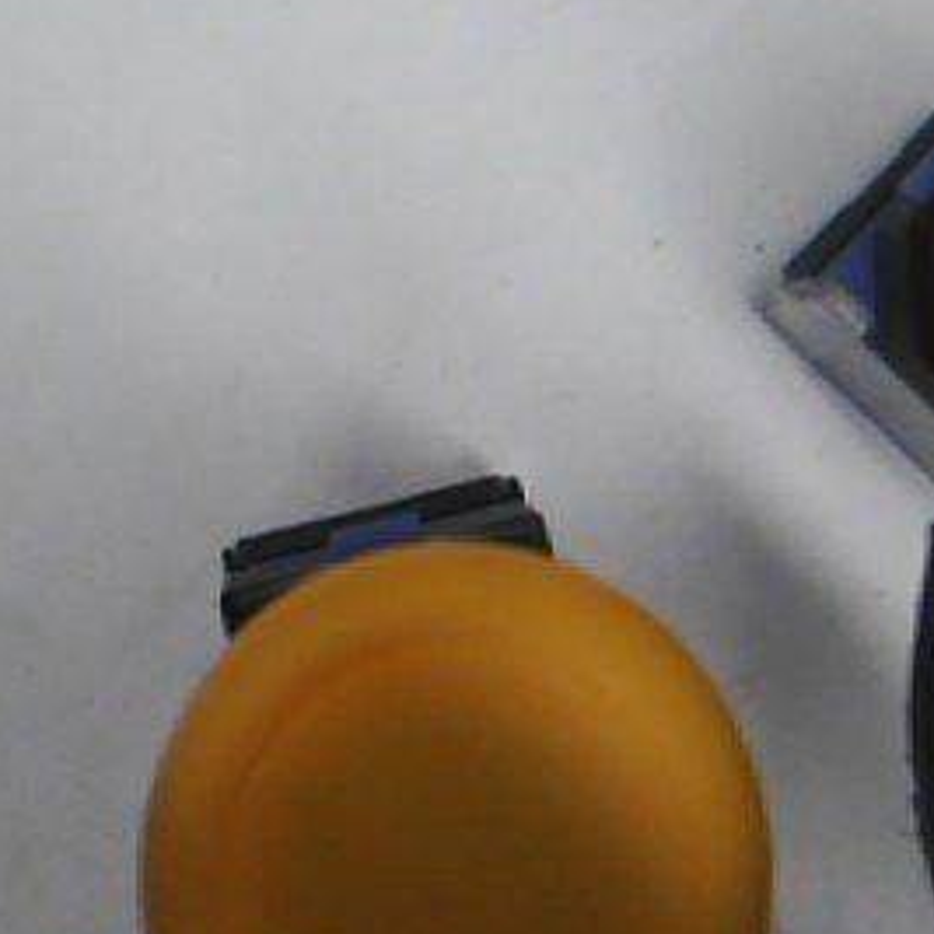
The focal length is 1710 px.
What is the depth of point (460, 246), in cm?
18.2
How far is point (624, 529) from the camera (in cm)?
18.0
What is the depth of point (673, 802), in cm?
10.3
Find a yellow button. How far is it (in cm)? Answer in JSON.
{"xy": [456, 872], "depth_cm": 10.3}
